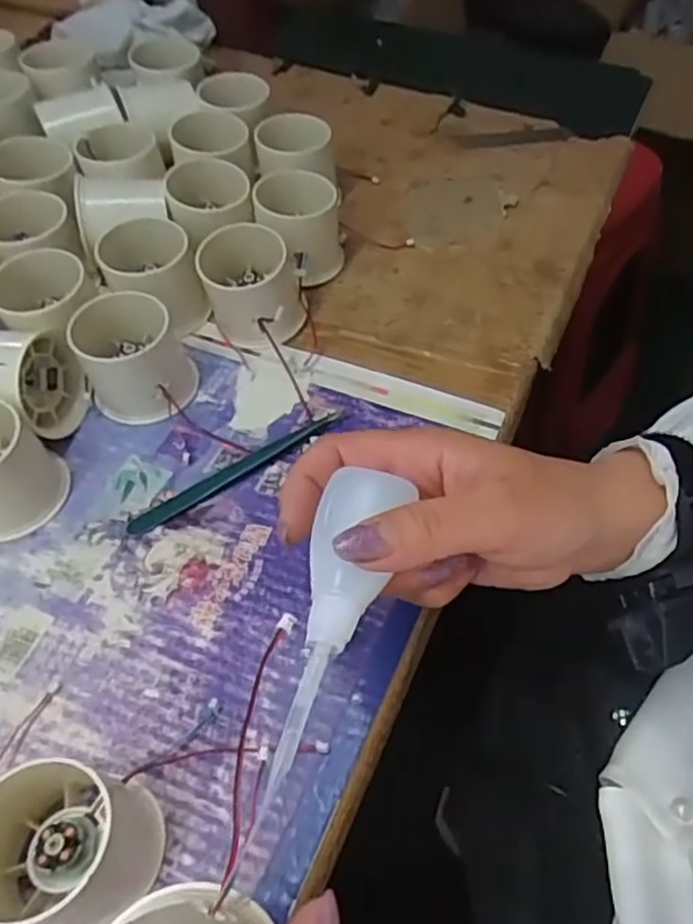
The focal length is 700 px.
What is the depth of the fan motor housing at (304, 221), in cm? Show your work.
Opposite edges: (305, 170), (305, 287)
Real size parallel to the image plane ~ 7.5 cm
Apparent size = 287 - 170 = 117 px
Distance = focal length * real size / apparent size = 700 * 7.5 / 117 = 44.9 cm
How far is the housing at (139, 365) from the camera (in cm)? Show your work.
Opposite edges: (99, 295), (163, 419)
Real size parallel to the image plane ~ 7.7 cm
Apparent size = sqrt((163 - 99)**2 + (419 - 295)**2) = 140 px
Distance = focal length * real size / apparent size = 700 * 7.7 / 140 = 38.5 cm
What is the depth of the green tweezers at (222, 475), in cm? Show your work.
Opposite edges: (126, 533), (341, 413)
Real size parallel to the image plane ~ 13.1 cm
Apparent size = sqrt((341 - 126)**2 + (533 - 413)**2) = 246 px
Distance = focal length * real size / apparent size = 700 * 13.1 / 246 = 37.3 cm
